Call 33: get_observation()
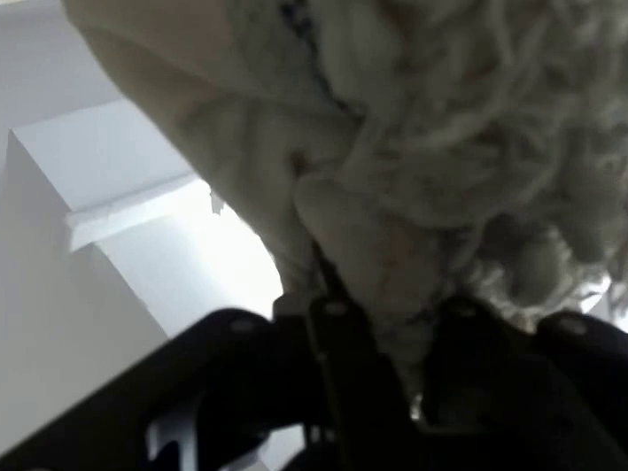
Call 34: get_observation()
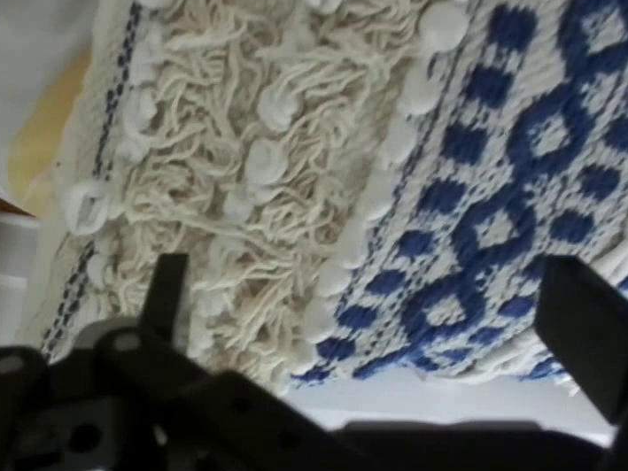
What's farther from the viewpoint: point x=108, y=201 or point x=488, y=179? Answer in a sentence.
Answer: As for point x=108, y=201 and point x=488, y=179, the farther away is point x=488, y=179.
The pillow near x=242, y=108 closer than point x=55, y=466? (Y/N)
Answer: N.
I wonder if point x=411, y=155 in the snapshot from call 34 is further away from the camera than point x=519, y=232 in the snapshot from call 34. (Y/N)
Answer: N.
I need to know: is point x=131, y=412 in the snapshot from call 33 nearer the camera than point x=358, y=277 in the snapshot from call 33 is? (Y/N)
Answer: Y.
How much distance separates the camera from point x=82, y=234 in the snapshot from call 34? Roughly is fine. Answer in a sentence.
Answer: In camera coordinates, point x=82, y=234 in the snapshot from call 34 has a depth of 23cm.
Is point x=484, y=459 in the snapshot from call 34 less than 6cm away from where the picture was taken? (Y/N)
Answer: N.
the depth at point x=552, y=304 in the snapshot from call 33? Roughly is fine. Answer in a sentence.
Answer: Judging by eye, point x=552, y=304 in the snapshot from call 33 is 14cm from the camera.
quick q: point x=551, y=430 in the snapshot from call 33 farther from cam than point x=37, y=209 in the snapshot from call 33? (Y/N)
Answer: N.
